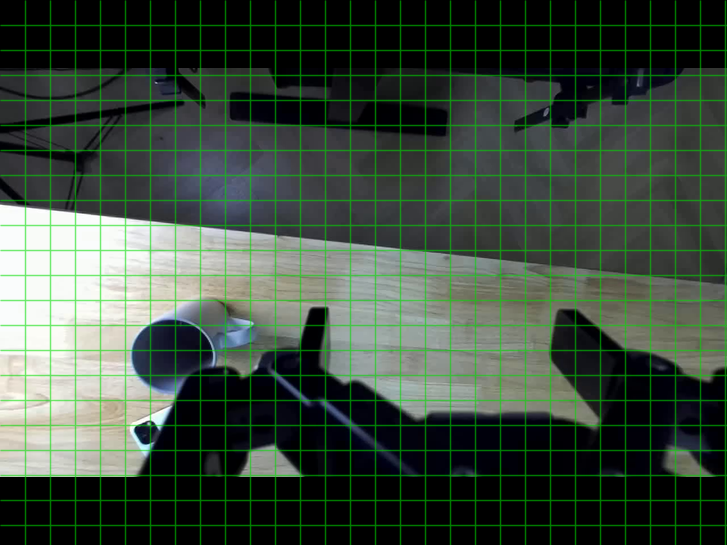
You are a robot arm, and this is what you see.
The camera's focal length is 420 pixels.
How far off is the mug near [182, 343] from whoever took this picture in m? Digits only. 0.54
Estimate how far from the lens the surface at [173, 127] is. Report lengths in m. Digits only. 1.15
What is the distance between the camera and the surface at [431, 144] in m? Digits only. 1.26
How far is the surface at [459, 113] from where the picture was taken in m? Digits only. 1.26
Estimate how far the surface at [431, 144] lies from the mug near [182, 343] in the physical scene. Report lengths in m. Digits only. 0.97
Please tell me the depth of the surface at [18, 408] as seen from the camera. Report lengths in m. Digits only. 0.55
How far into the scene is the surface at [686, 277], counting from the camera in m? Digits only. 1.45
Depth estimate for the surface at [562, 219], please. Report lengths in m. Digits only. 1.36
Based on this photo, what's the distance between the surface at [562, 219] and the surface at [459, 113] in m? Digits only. 0.48
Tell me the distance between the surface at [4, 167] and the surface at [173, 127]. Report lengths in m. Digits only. 0.47
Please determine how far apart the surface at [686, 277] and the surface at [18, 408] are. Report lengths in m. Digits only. 1.83
